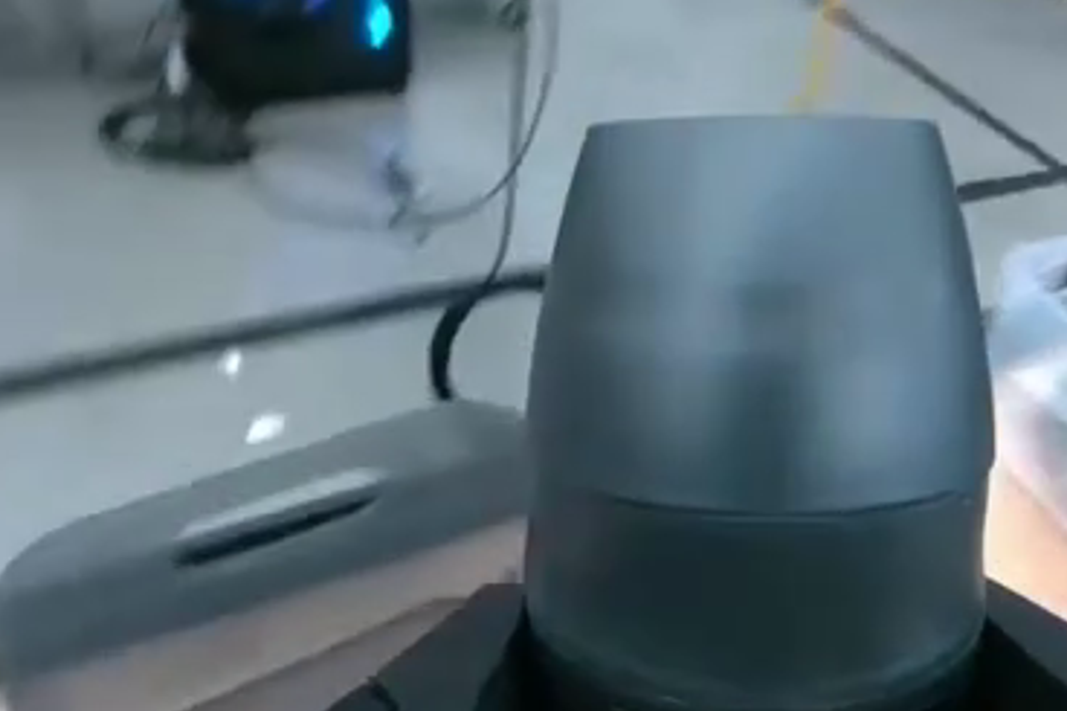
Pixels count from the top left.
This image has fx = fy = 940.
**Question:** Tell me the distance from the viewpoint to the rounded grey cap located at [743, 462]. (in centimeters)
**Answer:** 7.6

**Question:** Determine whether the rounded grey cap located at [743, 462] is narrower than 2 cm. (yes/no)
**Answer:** No.

